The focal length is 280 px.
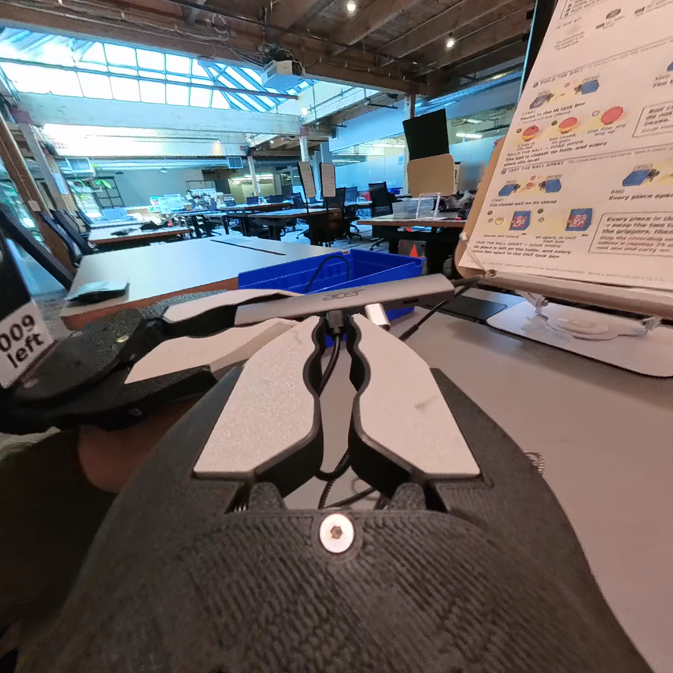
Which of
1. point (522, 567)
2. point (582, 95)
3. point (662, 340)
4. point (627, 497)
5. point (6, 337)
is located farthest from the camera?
point (662, 340)

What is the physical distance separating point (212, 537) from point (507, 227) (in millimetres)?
473

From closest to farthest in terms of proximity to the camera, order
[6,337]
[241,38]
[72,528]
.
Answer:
[6,337] < [72,528] < [241,38]

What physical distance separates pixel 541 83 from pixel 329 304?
0.512 metres

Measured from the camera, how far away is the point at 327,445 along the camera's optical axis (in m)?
0.279

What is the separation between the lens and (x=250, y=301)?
0.558 ft

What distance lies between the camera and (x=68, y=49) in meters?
4.162

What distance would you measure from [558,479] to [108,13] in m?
6.051

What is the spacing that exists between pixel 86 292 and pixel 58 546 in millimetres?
660

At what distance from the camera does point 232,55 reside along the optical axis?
440.5cm

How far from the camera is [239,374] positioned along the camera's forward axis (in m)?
0.091

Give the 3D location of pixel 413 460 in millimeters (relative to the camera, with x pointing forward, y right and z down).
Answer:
(66, 18, 29)

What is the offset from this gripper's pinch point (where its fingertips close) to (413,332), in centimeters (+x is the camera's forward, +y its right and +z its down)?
(30.1, 12.1, 0.2)

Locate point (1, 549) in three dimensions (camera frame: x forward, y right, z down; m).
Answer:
(0.141, -0.168, 0.106)

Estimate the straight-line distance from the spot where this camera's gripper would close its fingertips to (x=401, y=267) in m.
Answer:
0.373

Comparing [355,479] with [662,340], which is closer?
[355,479]

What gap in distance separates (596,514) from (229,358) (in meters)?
0.274

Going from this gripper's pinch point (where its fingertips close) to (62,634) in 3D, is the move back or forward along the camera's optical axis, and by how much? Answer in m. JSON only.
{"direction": "back", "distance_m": 0.103}

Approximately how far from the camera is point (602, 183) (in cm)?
33.1

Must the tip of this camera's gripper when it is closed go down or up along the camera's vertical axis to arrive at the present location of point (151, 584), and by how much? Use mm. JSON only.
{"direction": "down", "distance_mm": 46}

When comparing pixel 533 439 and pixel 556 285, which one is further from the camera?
pixel 556 285

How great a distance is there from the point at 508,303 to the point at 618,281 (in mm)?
261

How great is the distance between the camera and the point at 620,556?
0.590 feet

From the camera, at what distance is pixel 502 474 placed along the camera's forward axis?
0.208 ft

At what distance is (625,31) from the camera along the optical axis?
343 millimetres

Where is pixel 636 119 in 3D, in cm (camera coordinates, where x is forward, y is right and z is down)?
(31.9, 33.8, -24.5)

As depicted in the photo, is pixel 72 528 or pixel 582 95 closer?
pixel 72 528
